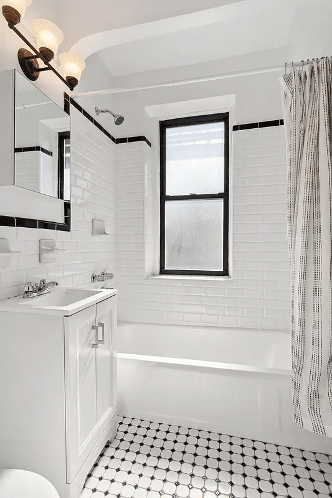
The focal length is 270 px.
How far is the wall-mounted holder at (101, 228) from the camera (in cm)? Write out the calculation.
Edges: (92, 234), (109, 234)
True span ≈ 14.5 cm
Span in the image = 109 - 92 = 17 px
Distance from the camera = focal length × true span / span in the image = 270 × 14.5 / 17 = 230.3 cm
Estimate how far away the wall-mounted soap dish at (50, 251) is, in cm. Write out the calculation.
Edges: (39, 250), (66, 250)
True span ≈ 16.2 cm
Span in the image = 66 - 39 = 27 px
Distance from the camera = focal length × true span / span in the image = 270 × 16.2 / 27 = 162.0 cm
